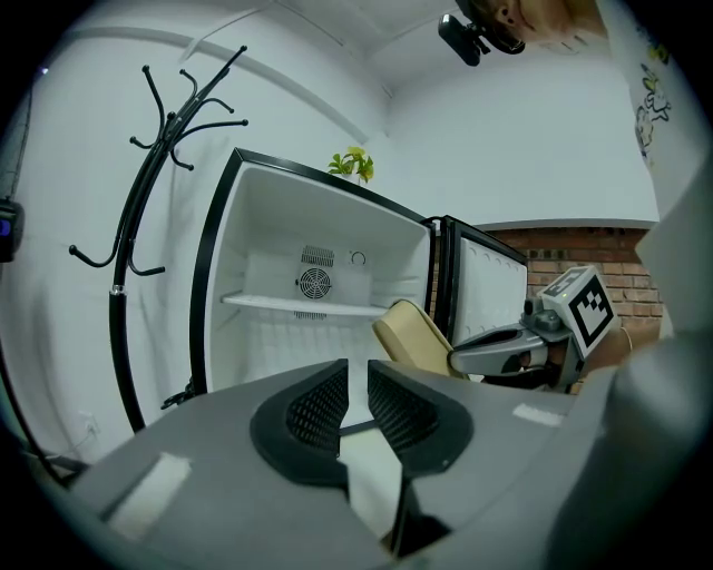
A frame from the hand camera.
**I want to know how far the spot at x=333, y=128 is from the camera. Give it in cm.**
Roughly 80.9 cm.

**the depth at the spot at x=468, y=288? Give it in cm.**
Roughly 31.9 cm.

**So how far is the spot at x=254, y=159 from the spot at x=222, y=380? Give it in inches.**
Roughly 13.3 in.

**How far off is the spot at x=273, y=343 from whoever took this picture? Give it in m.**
Roughly 0.388 m.

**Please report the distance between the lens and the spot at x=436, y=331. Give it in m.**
Roughly 0.186 m.

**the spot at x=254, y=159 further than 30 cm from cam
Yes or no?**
No.

